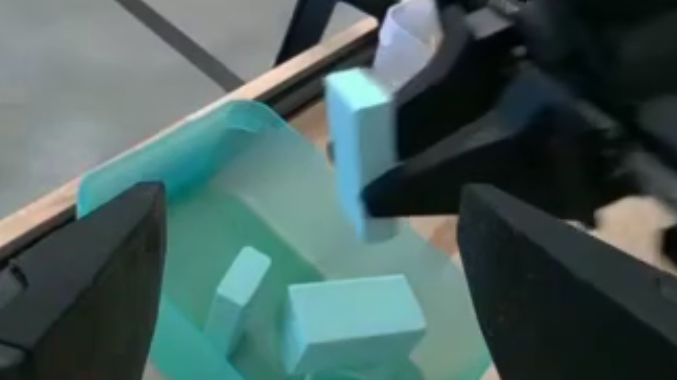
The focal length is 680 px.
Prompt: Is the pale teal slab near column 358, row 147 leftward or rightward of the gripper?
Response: right

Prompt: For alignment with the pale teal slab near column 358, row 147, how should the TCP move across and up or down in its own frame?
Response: right by 2.4 cm and down by 4.5 cm

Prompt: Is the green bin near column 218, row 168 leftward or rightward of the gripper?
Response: left

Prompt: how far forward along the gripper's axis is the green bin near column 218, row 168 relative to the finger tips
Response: approximately 26.8 cm

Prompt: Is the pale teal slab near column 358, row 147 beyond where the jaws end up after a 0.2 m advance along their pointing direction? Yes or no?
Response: no

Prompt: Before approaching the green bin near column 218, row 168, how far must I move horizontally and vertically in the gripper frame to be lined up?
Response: left by 3.8 cm and down by 12.0 cm

